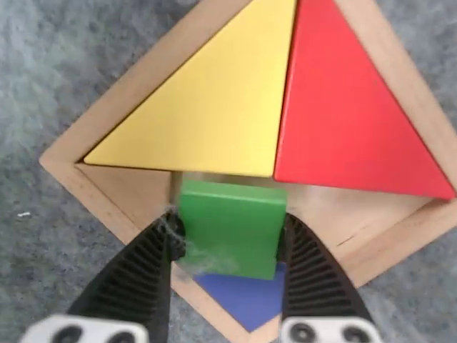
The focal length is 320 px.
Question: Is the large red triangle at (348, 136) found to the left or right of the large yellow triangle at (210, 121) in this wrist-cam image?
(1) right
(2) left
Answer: 1

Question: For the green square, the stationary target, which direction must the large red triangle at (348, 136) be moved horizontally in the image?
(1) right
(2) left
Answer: 2

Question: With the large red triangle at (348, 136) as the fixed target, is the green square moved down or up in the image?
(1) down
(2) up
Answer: 2

